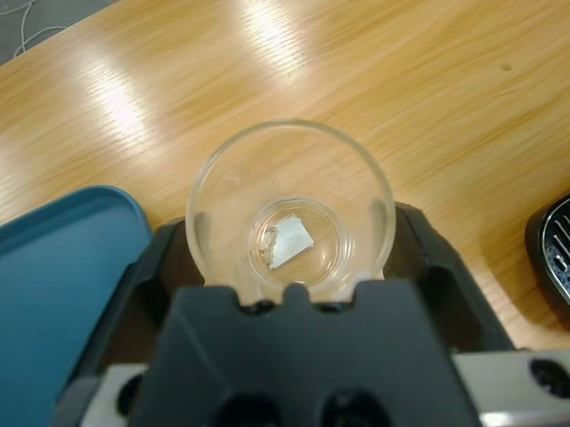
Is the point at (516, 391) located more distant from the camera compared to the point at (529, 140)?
No.

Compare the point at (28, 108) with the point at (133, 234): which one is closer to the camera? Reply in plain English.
Looks like the point at (133, 234).

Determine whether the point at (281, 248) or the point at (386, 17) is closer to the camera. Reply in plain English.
Going with the point at (281, 248).

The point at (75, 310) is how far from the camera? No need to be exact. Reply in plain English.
Depth: 17 cm.

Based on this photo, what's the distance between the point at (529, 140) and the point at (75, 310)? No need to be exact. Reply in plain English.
Straight line: 33 cm.

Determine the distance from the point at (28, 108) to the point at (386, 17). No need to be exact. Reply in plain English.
I get 30 cm.

